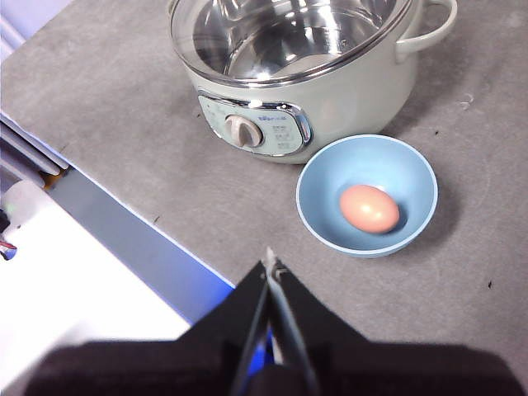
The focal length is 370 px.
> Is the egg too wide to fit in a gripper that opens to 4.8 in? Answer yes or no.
No
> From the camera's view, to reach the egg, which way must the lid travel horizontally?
Right
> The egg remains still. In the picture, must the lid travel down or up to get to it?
Down
